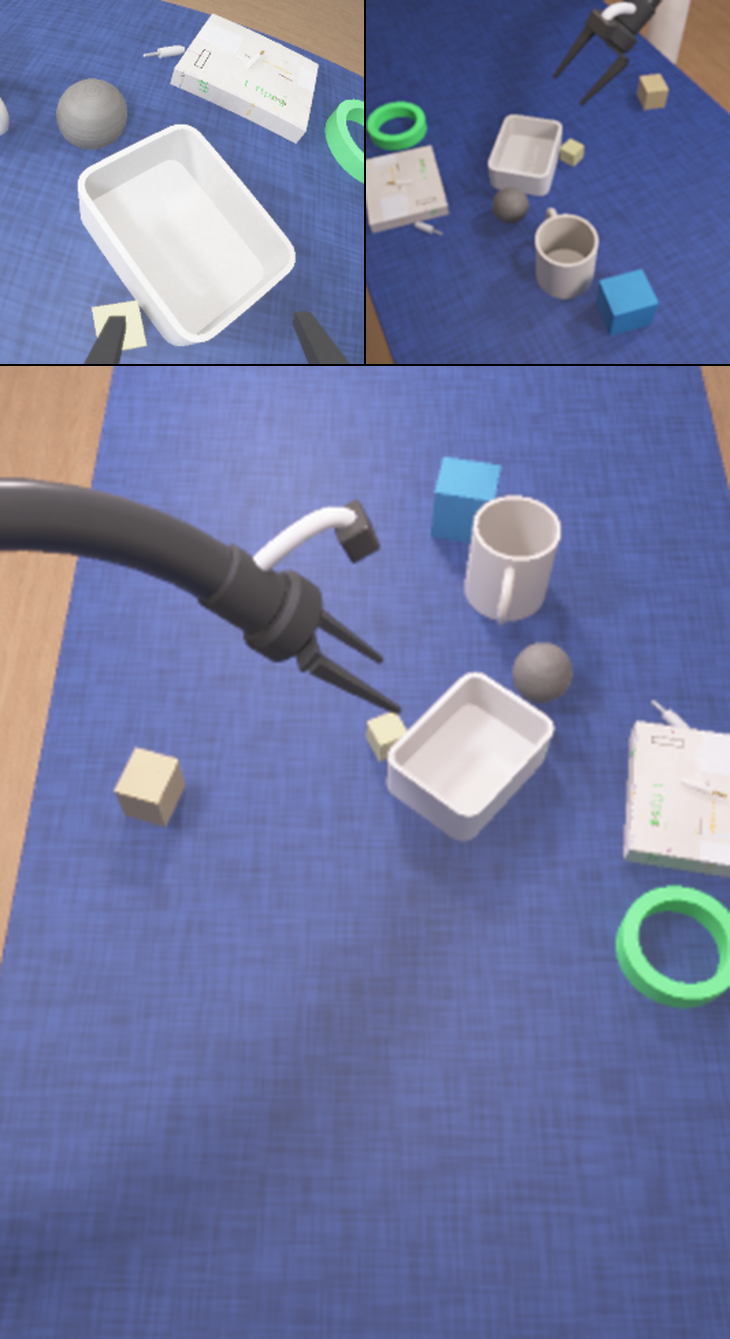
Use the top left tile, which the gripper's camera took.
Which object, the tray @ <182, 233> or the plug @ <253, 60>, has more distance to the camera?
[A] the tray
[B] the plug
[B] the plug
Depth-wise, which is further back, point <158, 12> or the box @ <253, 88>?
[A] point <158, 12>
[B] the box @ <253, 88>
[A] point <158, 12>
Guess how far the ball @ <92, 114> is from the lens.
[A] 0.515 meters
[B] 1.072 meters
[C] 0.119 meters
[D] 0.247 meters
[D] 0.247 meters
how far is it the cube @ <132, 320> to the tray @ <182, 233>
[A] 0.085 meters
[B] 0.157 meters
[A] 0.085 meters
